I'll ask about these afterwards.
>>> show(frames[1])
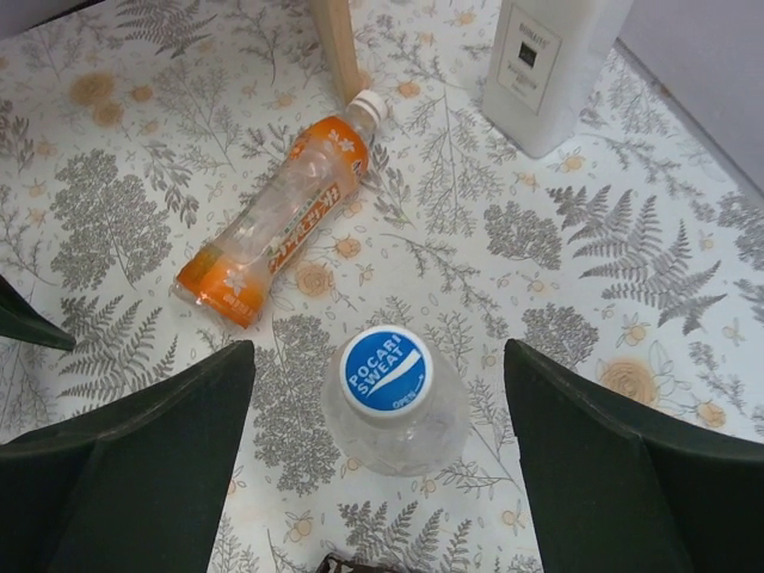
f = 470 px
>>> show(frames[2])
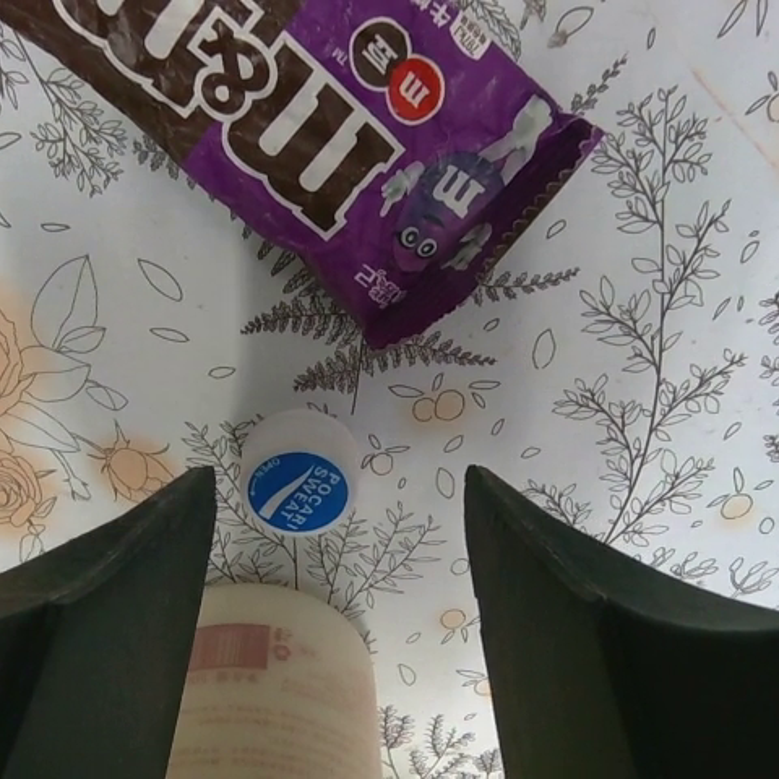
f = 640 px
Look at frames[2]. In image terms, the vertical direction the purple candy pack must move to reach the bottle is down.
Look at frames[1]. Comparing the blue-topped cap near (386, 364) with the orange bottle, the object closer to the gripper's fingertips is the blue-topped cap.
